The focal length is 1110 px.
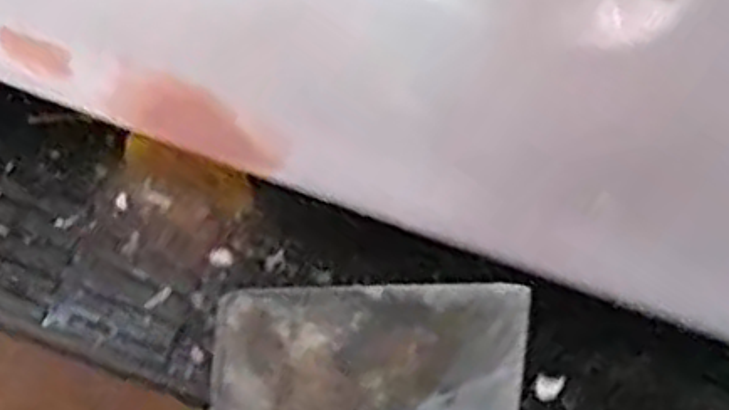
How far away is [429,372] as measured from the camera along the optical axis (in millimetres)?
360

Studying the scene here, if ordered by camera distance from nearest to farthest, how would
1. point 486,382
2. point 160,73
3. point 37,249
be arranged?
point 486,382, point 160,73, point 37,249

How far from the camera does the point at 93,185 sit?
2.672ft

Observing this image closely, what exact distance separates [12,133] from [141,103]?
0.498ft

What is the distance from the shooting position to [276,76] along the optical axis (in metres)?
0.722

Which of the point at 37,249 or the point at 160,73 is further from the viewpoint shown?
the point at 37,249

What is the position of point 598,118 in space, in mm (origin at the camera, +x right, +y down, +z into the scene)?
(157, -57, 782)

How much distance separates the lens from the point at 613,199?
800mm

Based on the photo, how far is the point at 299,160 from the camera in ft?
2.501

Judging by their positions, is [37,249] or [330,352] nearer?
[330,352]

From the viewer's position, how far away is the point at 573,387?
0.797 meters

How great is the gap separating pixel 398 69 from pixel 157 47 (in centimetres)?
15.9

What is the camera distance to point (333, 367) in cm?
36.3

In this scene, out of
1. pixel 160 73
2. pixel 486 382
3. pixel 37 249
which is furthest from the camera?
pixel 37 249

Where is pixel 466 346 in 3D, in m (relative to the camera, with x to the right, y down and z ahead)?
(0.032, 0.046, 0.360)

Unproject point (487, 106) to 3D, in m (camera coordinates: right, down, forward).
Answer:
(0.082, -0.065, 0.770)

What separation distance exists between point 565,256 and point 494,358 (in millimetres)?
467

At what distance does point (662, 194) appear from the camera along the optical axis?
0.796m

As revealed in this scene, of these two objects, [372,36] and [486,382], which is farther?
[372,36]

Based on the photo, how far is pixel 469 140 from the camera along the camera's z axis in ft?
2.557

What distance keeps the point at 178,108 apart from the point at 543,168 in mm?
257

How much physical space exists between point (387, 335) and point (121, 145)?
1.678ft

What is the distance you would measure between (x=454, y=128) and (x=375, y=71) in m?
0.072
